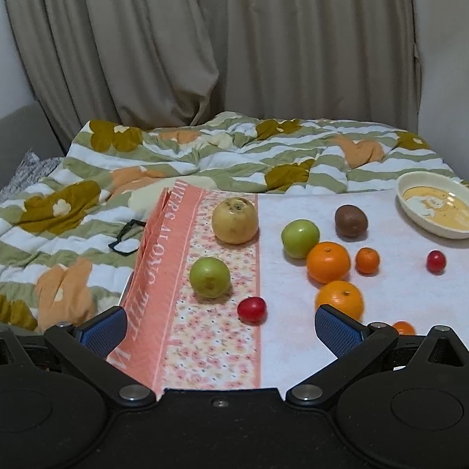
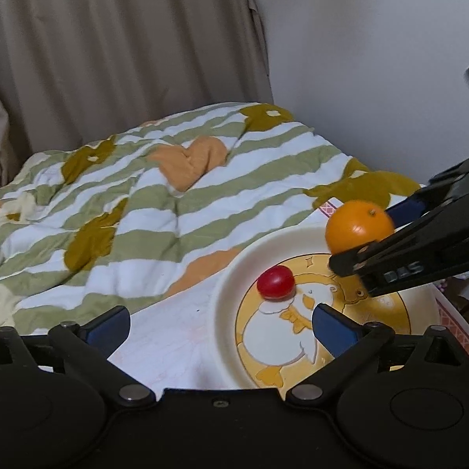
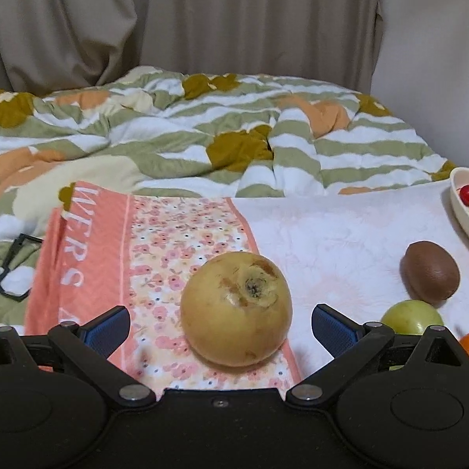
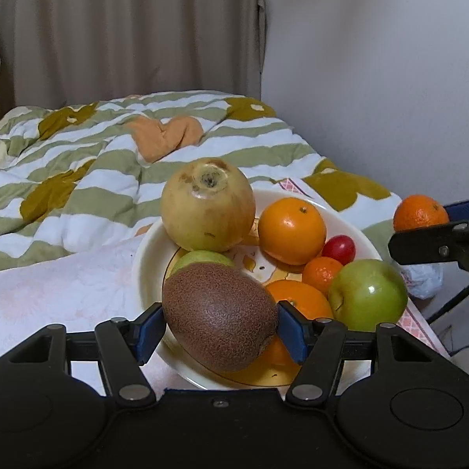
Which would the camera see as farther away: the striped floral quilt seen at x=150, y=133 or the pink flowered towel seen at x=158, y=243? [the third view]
The striped floral quilt.
